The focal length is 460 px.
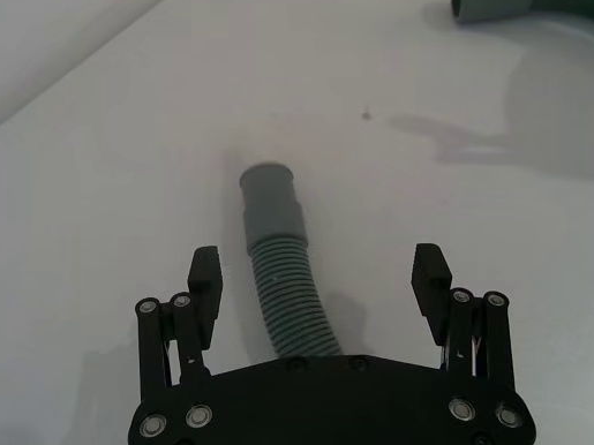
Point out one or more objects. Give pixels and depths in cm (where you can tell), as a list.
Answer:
- longer pipe (561, 6): 27.9 cm
- short curved pipe (285, 298)

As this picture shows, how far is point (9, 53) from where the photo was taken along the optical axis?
0.902 feet

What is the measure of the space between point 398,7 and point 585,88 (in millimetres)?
126

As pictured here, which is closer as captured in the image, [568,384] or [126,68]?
[568,384]

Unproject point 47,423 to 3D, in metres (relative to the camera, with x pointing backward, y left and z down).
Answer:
(-0.181, 0.098, 0.079)

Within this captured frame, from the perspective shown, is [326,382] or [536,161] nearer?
[326,382]

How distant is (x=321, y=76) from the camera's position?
26.2 cm

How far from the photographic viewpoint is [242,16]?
0.286 m

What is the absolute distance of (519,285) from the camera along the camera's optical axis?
204mm

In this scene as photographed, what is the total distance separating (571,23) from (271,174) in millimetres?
239

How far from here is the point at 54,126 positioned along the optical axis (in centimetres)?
24.9

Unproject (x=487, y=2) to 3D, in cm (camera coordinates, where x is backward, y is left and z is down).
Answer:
(-26.9, -11.6, -13.4)

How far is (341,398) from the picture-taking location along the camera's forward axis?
98 mm

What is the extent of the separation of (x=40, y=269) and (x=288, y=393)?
0.533 ft

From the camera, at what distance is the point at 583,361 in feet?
0.616

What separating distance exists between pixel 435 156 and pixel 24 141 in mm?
221

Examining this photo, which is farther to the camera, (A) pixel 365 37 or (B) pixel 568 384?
(A) pixel 365 37

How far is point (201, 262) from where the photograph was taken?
160 millimetres
